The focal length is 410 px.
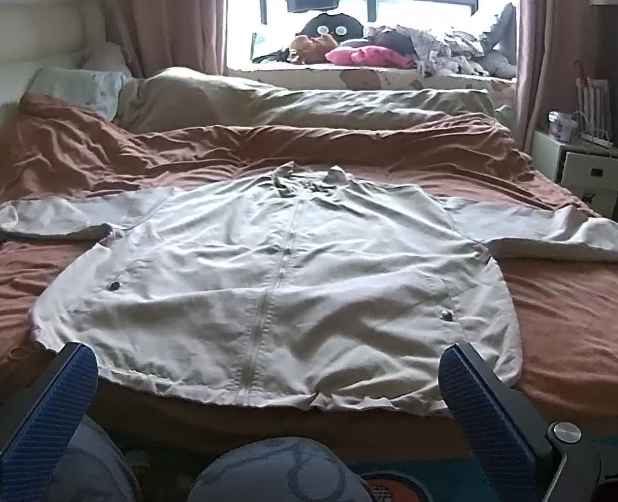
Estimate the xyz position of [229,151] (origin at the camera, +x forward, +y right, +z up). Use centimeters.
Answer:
(117.0, -22.9, 28.8)

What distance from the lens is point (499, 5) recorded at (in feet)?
6.62

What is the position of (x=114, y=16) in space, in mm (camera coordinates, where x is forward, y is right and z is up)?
(1597, -914, 1118)

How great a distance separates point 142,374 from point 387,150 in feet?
3.11

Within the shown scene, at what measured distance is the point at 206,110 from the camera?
53.02 inches

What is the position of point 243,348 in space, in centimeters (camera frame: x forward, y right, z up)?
(41.7, -6.6, -10.1)

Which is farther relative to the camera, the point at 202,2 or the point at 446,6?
the point at 446,6

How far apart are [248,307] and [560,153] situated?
65.91 inches

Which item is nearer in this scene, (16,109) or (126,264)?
(126,264)

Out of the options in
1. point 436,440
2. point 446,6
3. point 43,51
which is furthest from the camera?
point 446,6

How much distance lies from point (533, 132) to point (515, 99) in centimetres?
19.3

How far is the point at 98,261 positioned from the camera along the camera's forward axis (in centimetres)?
56.6

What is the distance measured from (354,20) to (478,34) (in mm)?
749

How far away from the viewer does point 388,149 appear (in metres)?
1.14

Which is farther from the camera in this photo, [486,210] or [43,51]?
[43,51]

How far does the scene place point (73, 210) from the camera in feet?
2.58

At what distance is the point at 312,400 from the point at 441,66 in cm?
199.8

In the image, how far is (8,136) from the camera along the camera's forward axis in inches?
38.92

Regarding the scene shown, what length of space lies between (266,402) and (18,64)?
1411 millimetres

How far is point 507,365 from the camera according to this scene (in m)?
0.38

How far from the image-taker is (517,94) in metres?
1.79

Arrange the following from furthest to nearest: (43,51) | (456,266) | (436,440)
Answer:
(43,51), (456,266), (436,440)

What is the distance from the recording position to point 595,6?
1.54m
